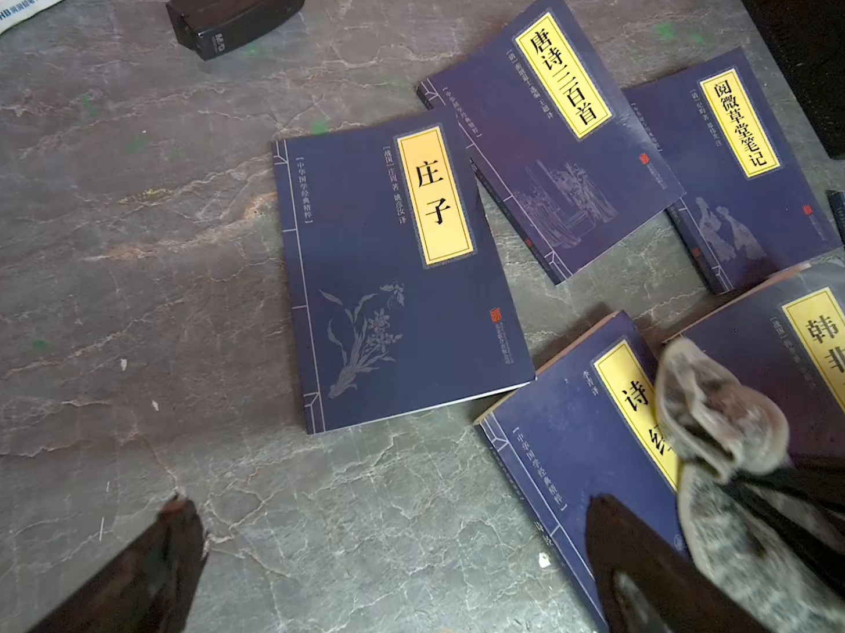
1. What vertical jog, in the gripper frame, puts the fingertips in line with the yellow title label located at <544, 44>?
Up by 11.4 cm
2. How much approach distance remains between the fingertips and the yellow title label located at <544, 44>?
Roughly 30.2 cm
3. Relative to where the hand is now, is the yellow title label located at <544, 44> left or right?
Right
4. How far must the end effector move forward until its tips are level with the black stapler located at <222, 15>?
Roughly 27.4 cm
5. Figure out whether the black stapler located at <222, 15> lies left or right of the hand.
Left
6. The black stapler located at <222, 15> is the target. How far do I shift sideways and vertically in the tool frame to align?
Left by 12.3 cm, up by 12.9 cm
